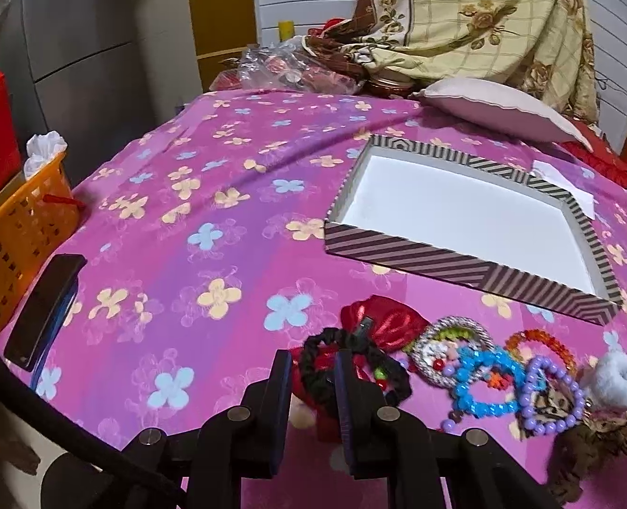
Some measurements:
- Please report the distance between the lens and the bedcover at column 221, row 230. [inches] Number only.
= 12.0
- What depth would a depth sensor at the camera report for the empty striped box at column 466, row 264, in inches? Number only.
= 8.6
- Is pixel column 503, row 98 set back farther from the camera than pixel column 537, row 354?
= Yes
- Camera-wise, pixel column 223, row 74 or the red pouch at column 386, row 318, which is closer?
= red pouch at column 386, row 318
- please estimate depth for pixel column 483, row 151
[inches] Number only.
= 18.2
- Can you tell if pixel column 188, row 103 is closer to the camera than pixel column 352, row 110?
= No
